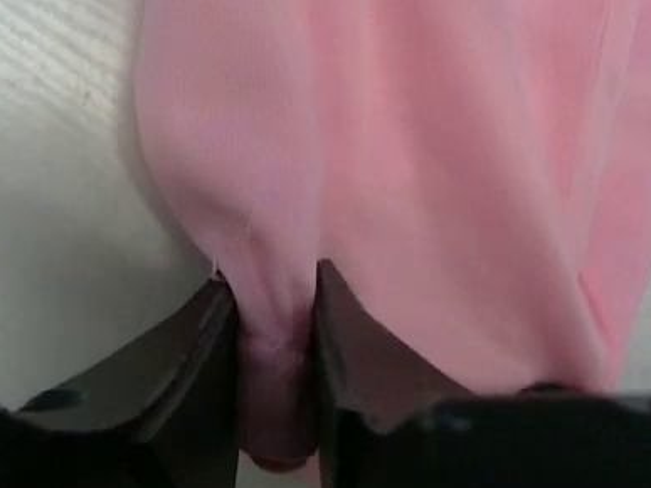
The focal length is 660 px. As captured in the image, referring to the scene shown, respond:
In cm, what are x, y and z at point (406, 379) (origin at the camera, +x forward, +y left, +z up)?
(8.2, -1.0, -1.6)

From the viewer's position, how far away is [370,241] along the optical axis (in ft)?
0.529

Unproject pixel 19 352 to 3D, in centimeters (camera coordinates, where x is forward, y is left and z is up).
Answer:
(13.4, 6.3, -2.2)

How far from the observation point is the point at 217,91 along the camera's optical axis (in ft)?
0.450

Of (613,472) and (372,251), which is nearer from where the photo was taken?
(613,472)

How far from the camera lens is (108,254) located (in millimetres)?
139

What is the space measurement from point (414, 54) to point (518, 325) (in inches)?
3.00

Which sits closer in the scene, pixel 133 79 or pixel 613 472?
pixel 613 472

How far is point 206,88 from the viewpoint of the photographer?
0.136 meters

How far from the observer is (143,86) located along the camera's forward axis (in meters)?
0.134

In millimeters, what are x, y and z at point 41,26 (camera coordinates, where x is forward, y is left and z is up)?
(126, 57, 43)

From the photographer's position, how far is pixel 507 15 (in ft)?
0.539

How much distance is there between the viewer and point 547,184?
0.174 metres

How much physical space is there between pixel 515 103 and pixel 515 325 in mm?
58

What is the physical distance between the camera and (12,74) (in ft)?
0.412

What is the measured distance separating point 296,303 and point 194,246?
26 mm

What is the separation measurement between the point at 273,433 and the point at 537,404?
10.4cm

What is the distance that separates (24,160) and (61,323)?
0.034 m

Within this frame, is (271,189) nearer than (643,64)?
Yes

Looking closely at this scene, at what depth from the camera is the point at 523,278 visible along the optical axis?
0.564 feet

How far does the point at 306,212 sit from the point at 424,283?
0.041 meters

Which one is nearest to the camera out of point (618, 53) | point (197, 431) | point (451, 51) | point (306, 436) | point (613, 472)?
point (613, 472)

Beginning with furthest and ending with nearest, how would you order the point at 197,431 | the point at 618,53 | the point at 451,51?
the point at 618,53 → the point at 451,51 → the point at 197,431
